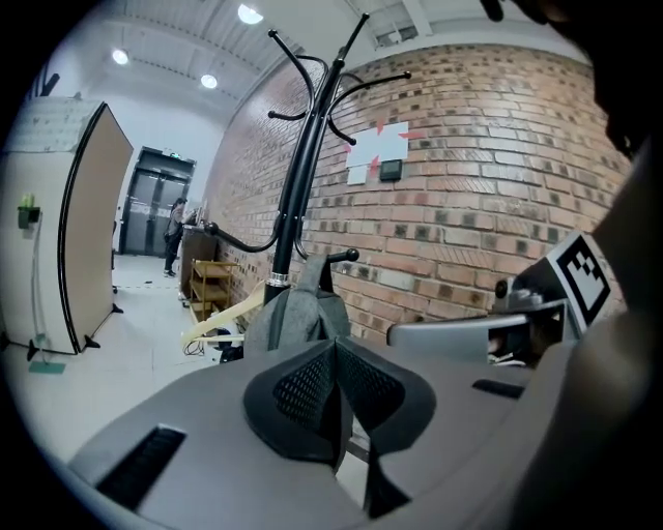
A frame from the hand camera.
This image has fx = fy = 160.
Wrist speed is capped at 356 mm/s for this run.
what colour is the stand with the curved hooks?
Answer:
It's black.
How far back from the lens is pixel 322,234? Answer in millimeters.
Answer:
749
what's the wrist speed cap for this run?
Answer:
The wrist speed cap is 356 mm/s.
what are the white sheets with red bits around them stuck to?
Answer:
The brick wall
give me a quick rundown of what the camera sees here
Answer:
It's an indoor space with a brick wall on one side, a pale freestanding panel on the other and a white floor. A stand with curved hooks is in the middle, with a grey bag-like item by its lower part. A person is standing in the background near dark double doors, and the gripper fills the bottom of the view.
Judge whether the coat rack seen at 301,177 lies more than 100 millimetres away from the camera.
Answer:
Yes.
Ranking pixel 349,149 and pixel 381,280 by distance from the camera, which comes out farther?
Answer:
pixel 349,149
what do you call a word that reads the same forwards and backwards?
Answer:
It's called a palindrome.
